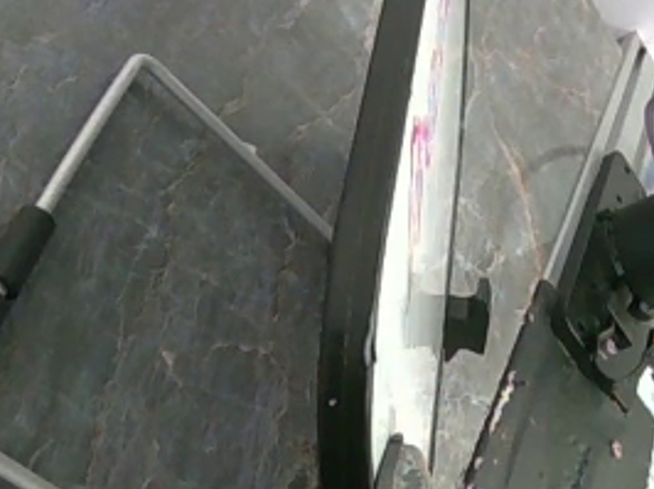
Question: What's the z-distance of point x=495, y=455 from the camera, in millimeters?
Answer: 398 millimeters

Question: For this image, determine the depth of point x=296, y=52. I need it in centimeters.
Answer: 40.5 centimeters

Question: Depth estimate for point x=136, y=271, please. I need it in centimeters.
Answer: 29.1 centimeters

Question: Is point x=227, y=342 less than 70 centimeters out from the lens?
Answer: yes

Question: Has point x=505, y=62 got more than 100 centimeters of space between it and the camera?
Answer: no

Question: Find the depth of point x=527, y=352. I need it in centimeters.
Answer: 45.1 centimeters

